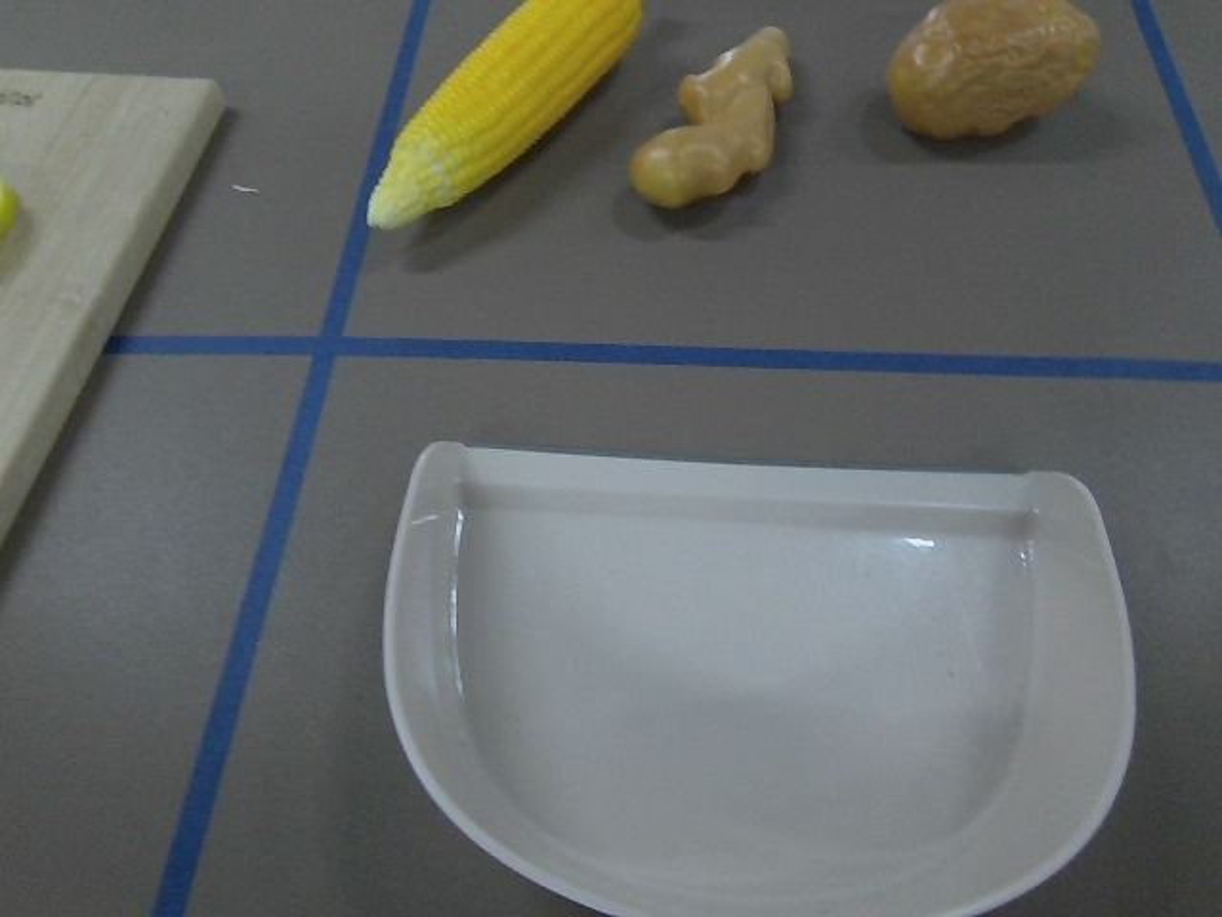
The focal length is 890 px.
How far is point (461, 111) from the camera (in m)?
0.389
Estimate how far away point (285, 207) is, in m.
0.418
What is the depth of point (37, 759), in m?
0.294
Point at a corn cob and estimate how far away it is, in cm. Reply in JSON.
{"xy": [554, 48], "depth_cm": 40.9}
